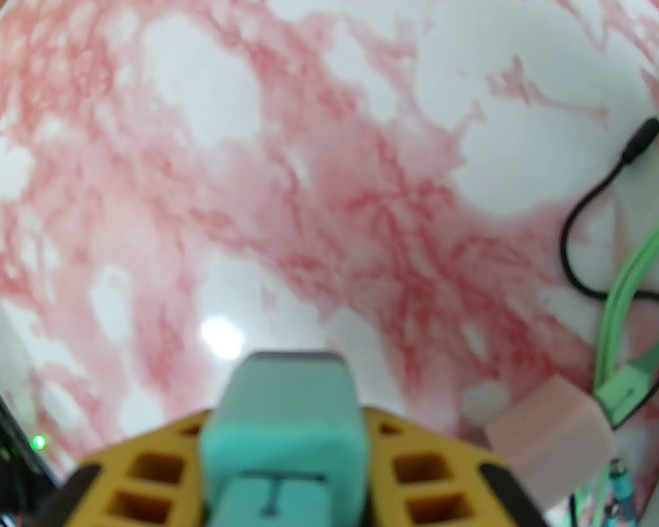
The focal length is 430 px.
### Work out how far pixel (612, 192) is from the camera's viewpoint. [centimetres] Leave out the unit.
12.6

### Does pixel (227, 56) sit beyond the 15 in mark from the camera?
no

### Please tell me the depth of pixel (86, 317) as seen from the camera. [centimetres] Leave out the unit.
17.0

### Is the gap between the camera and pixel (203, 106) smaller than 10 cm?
no

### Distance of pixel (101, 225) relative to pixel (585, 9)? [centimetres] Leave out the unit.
23.2

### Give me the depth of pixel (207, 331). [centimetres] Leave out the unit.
15.7

